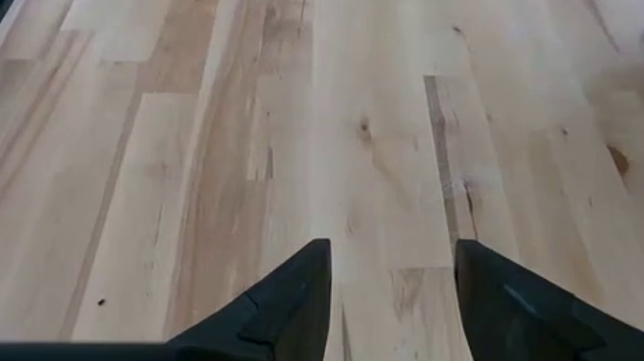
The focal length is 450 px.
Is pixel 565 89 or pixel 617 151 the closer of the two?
pixel 617 151

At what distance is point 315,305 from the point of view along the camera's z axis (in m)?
0.082

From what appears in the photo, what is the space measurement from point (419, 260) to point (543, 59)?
223mm

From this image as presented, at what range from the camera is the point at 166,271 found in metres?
0.273

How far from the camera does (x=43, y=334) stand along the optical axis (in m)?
0.255

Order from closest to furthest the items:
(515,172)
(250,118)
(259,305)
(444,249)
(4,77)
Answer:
(259,305), (444,249), (515,172), (250,118), (4,77)

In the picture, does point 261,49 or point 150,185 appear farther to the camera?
point 261,49

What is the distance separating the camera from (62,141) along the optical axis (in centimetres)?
32.8

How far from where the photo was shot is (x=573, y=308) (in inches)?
2.66

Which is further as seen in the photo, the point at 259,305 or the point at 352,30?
the point at 352,30

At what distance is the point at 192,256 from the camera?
278 millimetres

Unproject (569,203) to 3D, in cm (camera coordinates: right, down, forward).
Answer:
(17.0, 1.6, 29.2)

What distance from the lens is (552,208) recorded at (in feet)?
0.950

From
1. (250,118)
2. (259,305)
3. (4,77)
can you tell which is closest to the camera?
(259,305)

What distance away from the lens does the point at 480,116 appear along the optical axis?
33.4 cm

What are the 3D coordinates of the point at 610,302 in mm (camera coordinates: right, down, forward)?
(174, 74, 254)

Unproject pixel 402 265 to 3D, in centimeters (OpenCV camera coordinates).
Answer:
(5.0, 5.3, 27.1)

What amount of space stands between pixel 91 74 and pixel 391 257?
27.8 cm

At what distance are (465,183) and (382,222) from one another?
66 millimetres

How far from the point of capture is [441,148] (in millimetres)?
319

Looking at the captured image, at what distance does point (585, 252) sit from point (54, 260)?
13.06 inches

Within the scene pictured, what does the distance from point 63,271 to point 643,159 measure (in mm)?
400

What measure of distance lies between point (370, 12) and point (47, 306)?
0.334 meters
